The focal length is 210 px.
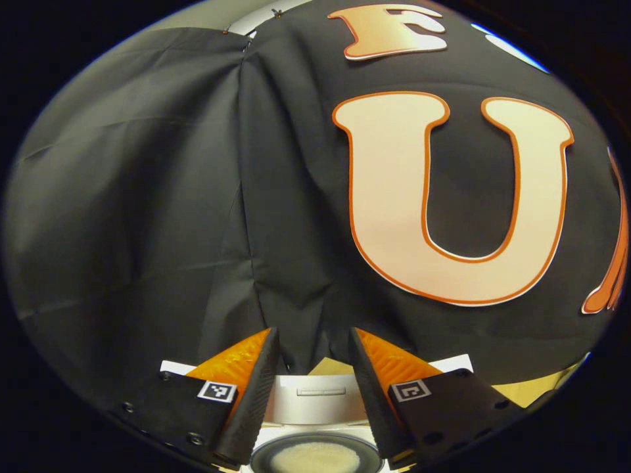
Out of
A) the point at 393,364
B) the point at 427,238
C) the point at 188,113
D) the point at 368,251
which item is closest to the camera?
the point at 393,364

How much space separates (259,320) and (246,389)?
45.6cm

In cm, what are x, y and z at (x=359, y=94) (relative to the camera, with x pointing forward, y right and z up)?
(25.0, 6.9, 24.8)

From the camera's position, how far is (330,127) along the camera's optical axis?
0.324 metres

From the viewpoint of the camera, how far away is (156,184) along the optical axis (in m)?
0.332

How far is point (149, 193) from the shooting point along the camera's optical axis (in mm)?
322

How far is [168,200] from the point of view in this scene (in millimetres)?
356

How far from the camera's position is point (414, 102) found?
19.6cm

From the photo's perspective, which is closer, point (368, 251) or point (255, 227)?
point (368, 251)

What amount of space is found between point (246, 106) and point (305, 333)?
0.695 m

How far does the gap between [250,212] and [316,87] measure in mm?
347

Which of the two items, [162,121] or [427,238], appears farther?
[162,121]

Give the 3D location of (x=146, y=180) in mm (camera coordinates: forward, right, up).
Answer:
(311, -343, 132)

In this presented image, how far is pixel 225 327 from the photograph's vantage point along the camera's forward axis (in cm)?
43.2

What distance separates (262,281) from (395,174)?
0.391 meters

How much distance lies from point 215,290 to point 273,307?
15.0 centimetres

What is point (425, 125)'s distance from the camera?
0.199 m

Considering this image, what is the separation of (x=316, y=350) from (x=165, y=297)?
39.8 cm

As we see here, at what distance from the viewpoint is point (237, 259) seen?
1.526 ft

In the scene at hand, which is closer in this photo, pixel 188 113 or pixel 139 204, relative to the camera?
pixel 139 204

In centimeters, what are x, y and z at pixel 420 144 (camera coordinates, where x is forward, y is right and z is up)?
(21.3, 13.0, 12.9)

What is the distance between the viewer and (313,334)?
0.480 meters

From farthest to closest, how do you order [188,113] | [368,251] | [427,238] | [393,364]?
[188,113] > [368,251] > [427,238] > [393,364]
